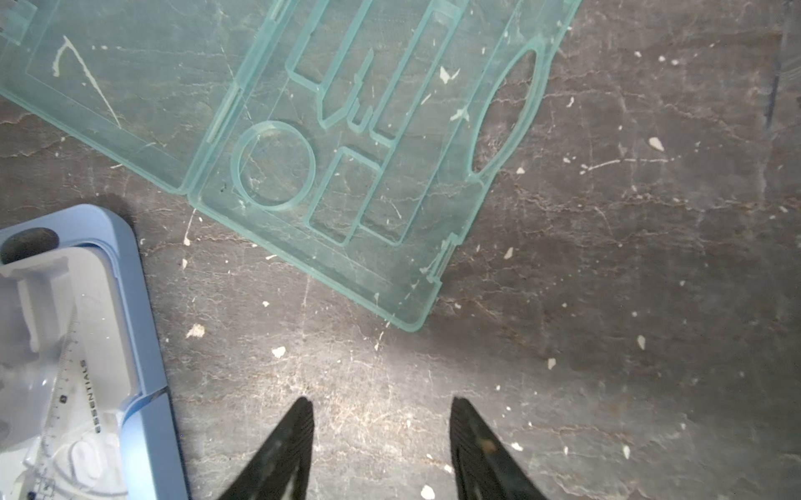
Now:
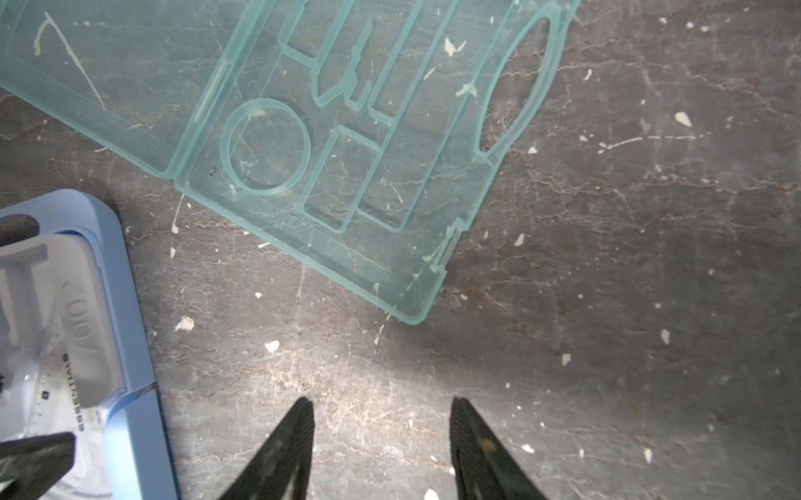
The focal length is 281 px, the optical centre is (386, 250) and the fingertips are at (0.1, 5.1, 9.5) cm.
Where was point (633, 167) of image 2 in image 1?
[612, 187]
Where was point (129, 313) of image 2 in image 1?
[144, 321]
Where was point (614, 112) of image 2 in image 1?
[594, 136]
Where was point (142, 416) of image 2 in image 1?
[155, 418]
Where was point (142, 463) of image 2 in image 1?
[155, 463]
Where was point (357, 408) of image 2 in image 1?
[358, 410]
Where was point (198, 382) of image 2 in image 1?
[208, 386]
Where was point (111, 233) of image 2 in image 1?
[127, 245]
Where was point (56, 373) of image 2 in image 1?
[73, 378]
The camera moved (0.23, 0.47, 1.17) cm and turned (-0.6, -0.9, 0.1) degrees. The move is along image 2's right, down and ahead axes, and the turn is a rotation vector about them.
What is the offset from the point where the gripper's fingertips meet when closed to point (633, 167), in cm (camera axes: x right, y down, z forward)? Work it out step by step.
Same point in image 1: (612, 187)
Lens distortion: small, but non-square pixels can throw off triangulation
Depth by eye ≈ 14.9 cm
Right of the camera ≈ 13.2 cm
Down from the camera ≈ -4.1 cm
Offset = (right, down, depth) - fingertips = (13.2, -4.1, 14.9) - (0.1, 5.1, 9.5) = (13.1, -9.2, 5.4) cm
Between the fingers? no
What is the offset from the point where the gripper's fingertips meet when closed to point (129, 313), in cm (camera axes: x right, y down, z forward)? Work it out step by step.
Same point in image 1: (144, 321)
Lens distortion: small
With the camera's turn undone = (144, 321) rotated by (0.6, 0.9, -0.1) degrees = (152, 317)
Parallax in x = 152 - 129 = 23 px
Pixels from centre = 152 - 386 = -234 px
Depth = (focal length * move right - pixels from centre * move ahead) / parallax = (281 * 0.23 - (-234) * 1.17) / 23 = (64.63 - (-273.78)) / 23 = 338.41 / 23 = 14.7 cm
Right of the camera ≈ -13.4 cm
Down from the camera ≈ 3.1 cm
Offset = (right, down, depth) - fingertips = (-13.4, 3.1, 14.7) - (0.1, 5.1, 9.5) = (-13.5, -2.0, 5.2) cm
Between the fingers? no
